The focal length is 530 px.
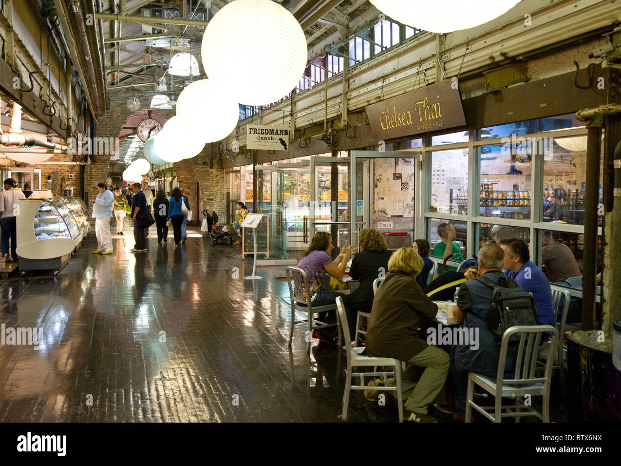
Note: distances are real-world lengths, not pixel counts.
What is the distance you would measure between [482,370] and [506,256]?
126cm

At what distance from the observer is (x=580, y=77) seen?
460 cm

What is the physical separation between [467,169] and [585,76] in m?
2.40

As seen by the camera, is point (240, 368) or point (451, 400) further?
point (240, 368)

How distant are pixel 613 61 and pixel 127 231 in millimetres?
17622

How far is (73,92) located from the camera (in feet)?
46.3

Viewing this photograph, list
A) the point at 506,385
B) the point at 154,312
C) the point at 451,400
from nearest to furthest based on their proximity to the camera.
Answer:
the point at 506,385, the point at 451,400, the point at 154,312

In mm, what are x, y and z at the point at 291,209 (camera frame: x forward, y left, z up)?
(10937, 399, 484)

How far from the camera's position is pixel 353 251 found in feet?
21.9

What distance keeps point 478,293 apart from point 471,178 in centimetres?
349

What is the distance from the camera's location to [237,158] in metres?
17.9

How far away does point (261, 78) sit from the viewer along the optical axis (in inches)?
145

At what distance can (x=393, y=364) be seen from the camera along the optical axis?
3691 millimetres

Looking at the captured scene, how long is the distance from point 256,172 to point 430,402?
29.4 ft

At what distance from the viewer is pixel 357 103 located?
9080 millimetres

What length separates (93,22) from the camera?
7294mm

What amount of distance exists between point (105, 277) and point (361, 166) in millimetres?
5095

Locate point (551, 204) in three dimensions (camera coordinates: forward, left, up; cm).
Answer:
(551, -248, 29)

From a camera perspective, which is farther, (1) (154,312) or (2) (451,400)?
(1) (154,312)

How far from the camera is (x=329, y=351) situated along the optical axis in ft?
17.7

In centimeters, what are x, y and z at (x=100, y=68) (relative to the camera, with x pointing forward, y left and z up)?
(1057, 416, 326)

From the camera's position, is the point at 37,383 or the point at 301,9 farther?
the point at 301,9

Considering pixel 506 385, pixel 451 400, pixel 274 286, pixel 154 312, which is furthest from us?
pixel 274 286
